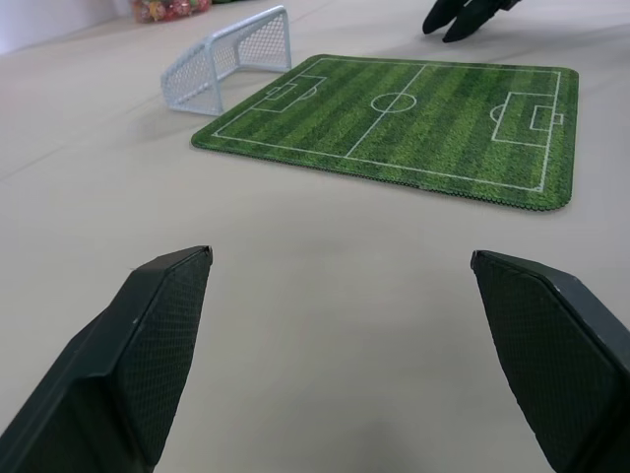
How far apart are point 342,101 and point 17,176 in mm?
240

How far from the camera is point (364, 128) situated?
260 millimetres

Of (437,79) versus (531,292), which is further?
(437,79)

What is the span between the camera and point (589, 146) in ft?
0.713

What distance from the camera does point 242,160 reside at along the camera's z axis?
24.8 centimetres

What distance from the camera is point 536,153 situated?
21.4 cm

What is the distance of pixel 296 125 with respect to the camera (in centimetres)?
27.6

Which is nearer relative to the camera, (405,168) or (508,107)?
(405,168)

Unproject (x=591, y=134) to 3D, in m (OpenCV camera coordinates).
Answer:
(0.164, -0.061, 0.226)

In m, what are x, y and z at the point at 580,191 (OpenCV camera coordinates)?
(0.130, -0.022, 0.187)

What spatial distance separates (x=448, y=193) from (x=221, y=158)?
14.3cm

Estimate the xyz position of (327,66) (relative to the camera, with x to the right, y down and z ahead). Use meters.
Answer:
(0.013, -0.163, 0.369)

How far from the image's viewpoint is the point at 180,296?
81 mm

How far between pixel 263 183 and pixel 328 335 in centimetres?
11.3

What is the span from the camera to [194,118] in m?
0.308

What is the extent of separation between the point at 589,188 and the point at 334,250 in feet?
0.428

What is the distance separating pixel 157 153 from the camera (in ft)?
0.887

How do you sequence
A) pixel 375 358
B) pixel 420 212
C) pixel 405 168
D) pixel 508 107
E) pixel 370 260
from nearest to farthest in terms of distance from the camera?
pixel 375 358 → pixel 370 260 → pixel 420 212 → pixel 405 168 → pixel 508 107

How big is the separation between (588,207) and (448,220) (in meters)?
0.065

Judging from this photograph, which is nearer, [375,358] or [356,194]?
[375,358]

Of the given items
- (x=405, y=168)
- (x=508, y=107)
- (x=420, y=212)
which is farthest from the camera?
(x=508, y=107)

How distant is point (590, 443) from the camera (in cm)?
6.1

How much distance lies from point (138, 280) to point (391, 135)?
0.677 feet
